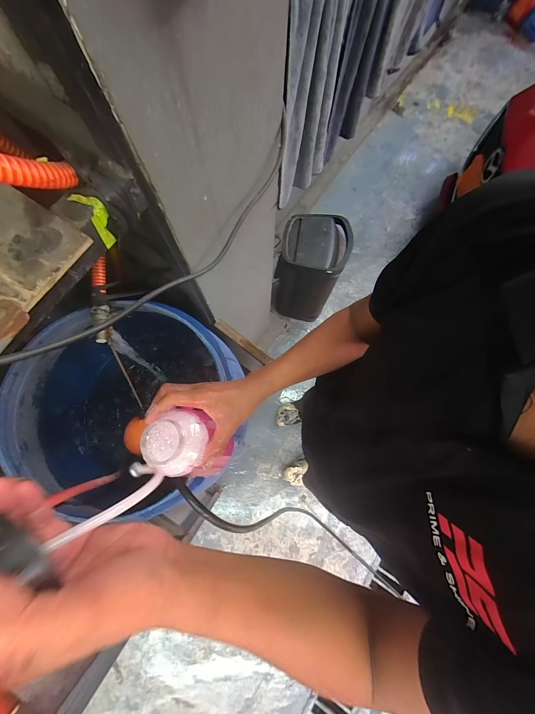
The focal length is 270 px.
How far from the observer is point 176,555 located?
205 millimetres

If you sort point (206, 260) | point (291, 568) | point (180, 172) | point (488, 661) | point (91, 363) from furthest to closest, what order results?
point (91, 363) > point (206, 260) > point (180, 172) > point (291, 568) > point (488, 661)

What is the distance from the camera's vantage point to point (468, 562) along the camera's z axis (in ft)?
0.619

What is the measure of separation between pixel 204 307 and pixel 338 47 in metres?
0.650

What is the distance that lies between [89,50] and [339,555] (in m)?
1.814

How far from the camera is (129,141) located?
286mm

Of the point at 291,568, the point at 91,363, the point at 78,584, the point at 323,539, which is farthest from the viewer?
the point at 323,539

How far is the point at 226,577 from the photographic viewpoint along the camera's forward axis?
21.8cm

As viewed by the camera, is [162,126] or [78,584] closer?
[78,584]

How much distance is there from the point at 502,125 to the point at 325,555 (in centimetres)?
222.3

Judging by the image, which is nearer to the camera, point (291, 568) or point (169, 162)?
point (291, 568)

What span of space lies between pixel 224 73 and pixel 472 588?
0.549 m

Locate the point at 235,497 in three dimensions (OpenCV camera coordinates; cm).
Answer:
(-17.2, 75.9, 144.6)

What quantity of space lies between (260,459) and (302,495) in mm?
296

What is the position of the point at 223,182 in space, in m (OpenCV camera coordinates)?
(-0.074, -0.292, 0.450)

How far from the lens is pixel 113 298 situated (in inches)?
20.72

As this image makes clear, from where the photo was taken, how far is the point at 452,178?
1570 millimetres

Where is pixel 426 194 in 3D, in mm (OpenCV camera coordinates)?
(1049, -1074, 1769)

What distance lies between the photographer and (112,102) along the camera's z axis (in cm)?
24.9

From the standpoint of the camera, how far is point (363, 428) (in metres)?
0.301

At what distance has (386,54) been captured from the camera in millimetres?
834

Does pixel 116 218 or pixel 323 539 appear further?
pixel 323 539

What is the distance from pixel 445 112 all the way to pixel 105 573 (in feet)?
9.367
